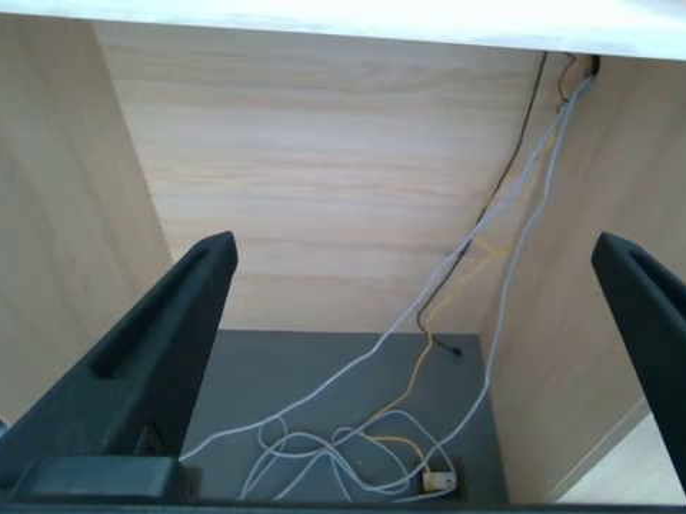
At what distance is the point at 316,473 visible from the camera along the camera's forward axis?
1028 mm

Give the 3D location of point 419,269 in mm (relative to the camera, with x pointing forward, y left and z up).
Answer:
(1093, -179, -30)

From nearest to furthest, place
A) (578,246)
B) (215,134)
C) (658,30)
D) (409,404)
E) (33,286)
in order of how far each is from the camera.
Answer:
(658,30) → (33,286) → (578,246) → (215,134) → (409,404)

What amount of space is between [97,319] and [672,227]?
2.810 ft

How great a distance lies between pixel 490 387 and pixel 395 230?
1.527 feet

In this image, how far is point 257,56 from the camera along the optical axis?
77.8 cm

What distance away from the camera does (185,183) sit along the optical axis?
954 millimetres

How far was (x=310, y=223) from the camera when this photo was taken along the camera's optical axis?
1.010m

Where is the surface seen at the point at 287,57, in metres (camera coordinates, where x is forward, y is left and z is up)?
(0.775, 0.086, 0.319)

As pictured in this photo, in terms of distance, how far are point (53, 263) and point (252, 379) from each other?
0.566 metres

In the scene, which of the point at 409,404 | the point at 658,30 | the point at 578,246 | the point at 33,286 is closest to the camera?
the point at 658,30

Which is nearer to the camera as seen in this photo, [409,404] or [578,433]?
[578,433]

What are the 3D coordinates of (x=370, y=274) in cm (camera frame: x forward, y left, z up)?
(111.1, -6.7, -4.4)

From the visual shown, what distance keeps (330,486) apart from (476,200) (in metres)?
0.678

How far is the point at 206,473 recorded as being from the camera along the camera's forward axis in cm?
103.2

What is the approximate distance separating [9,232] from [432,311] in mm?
874

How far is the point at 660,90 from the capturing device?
562 millimetres

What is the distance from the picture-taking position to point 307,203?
97.4 centimetres

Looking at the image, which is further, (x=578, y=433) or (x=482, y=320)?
(x=482, y=320)

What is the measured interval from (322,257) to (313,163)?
9.80 inches

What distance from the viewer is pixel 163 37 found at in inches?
30.24

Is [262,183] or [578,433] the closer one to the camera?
[578,433]

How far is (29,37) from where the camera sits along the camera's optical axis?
2.087 feet
